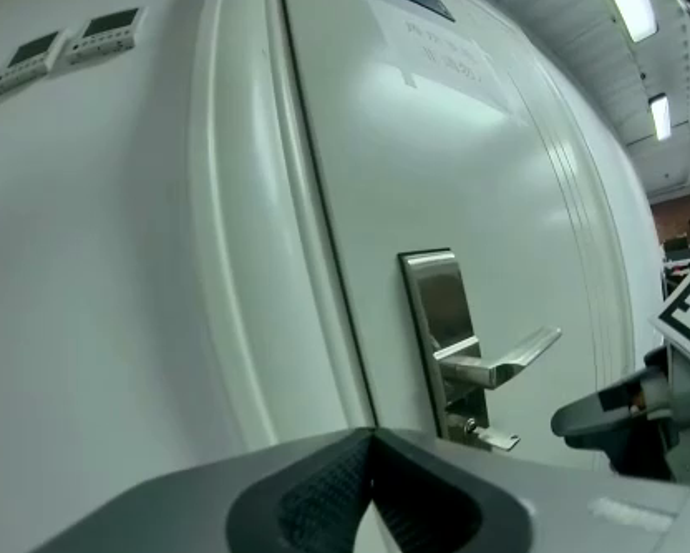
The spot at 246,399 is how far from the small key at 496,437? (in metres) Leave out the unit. 0.248
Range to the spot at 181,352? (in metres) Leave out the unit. 0.156
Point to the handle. 508,367
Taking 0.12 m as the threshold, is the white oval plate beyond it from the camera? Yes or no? not in frame
